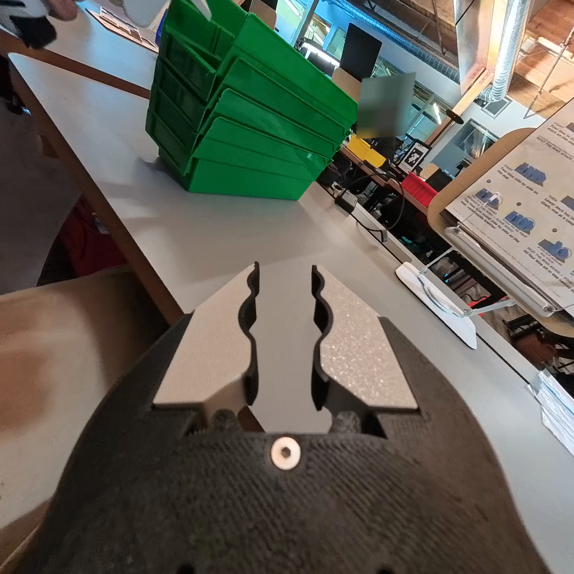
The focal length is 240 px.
Query: What depth does the camera see the spot at (268, 221) at? A rough figure will do.
Result: About 38 cm.
Query: Guess how far the spot at (269, 53) is from the lens. A rough figure will do.
Result: Estimated at 24 cm.
Query: Give me the range from the camera to the spot at (172, 152). A rough figure will do.
Result: Close to 29 cm.
Query: Depth reading at the spot at (282, 162)? A rough figure will do.
Result: Estimated at 38 cm.
Query: Camera distance of the spot at (186, 379)? A rough figure will do.
Result: It's roughly 7 cm from the lens.
